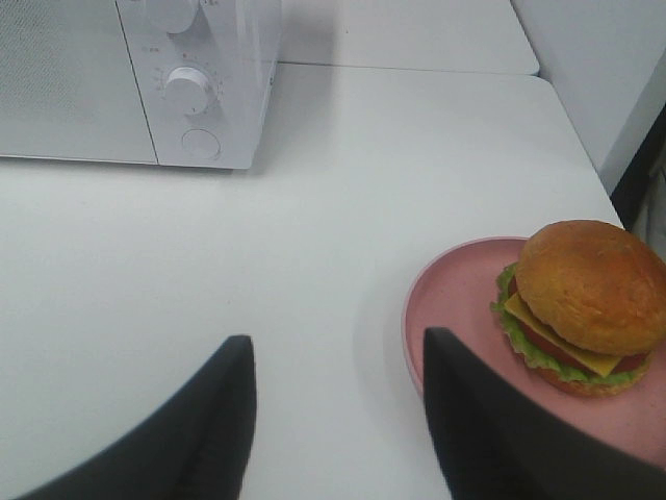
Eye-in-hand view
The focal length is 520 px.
Between the burger @ (588, 297) and the round pink plate @ (453, 306), the one that comes first in depth is the burger.
The photo places point (418, 218) at a depth of 50 cm.
Of point (306, 269) and point (618, 404), the one sitting further away is point (306, 269).
Of point (607, 329) and point (263, 258), the one with the larger depth is point (263, 258).
